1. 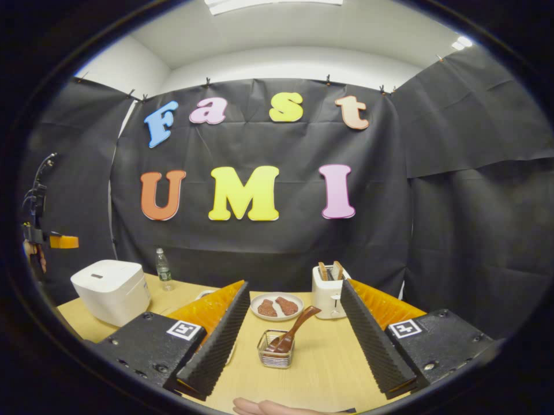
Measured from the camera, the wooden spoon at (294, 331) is 12.7in away.
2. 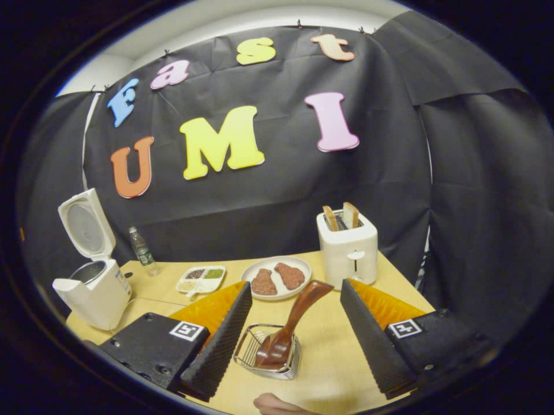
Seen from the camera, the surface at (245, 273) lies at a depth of 21.4in.
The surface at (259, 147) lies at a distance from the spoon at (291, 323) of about 26.3in.
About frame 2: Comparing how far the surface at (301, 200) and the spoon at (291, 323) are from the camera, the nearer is the spoon at (291, 323).
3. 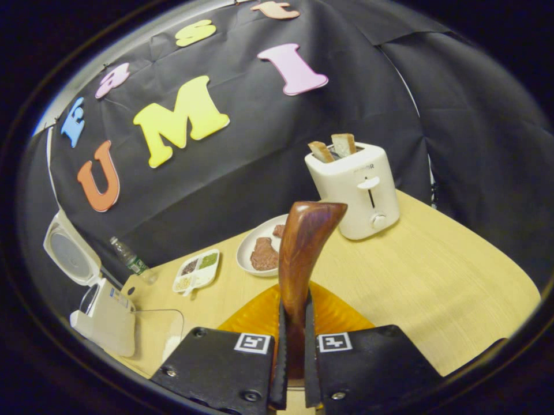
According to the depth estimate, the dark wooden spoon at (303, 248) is 3.4in from the camera.
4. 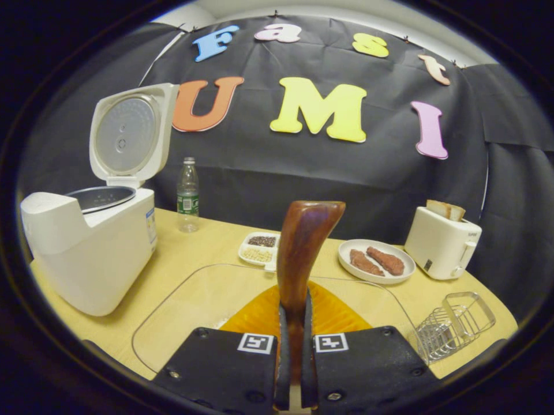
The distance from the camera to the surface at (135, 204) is 9.2in.
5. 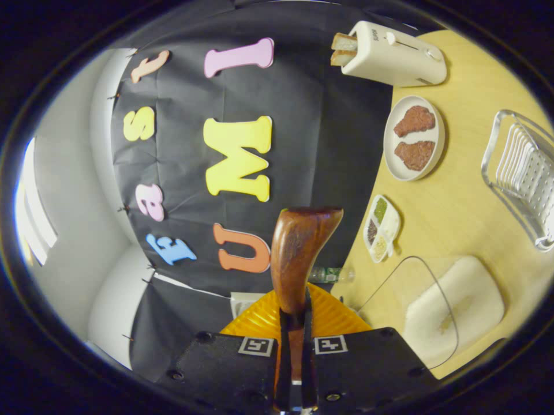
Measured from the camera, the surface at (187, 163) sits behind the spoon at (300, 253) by 24.9in.
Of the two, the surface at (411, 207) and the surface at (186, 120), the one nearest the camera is the surface at (411, 207).
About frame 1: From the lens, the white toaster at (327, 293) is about 20.5in away.
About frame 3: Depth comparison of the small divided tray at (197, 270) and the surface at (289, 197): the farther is the surface at (289, 197).
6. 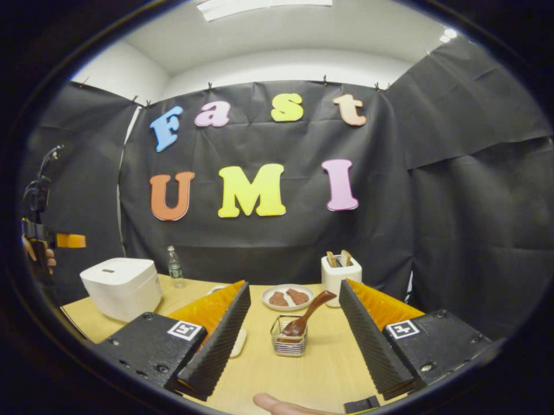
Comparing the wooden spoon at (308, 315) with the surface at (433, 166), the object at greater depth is the surface at (433, 166).
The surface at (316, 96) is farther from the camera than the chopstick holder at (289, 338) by 26.5in.
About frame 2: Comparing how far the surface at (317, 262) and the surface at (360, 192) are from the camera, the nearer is the surface at (317, 262).
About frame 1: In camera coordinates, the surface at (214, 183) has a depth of 36.6in.
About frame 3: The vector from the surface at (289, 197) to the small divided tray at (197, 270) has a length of 16.2in.
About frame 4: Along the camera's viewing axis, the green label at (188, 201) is 18.7in out.
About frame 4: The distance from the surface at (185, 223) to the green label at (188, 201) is 3.0in.
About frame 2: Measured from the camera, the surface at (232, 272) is 23.6in away.
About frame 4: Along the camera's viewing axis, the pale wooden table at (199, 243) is 17.7in out.
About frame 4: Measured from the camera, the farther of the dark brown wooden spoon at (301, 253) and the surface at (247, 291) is the surface at (247, 291).
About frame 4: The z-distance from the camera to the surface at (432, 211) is 15.4in.
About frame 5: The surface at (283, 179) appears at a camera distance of 26.1in.
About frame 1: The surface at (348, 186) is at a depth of 34.7in.
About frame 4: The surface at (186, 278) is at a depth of 11.7in.
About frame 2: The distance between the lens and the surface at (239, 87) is 25.4in.
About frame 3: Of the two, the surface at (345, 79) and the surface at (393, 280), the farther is the surface at (345, 79).
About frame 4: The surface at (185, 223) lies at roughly 19.5in from the camera.
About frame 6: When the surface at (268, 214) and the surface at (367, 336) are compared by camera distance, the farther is the surface at (268, 214).
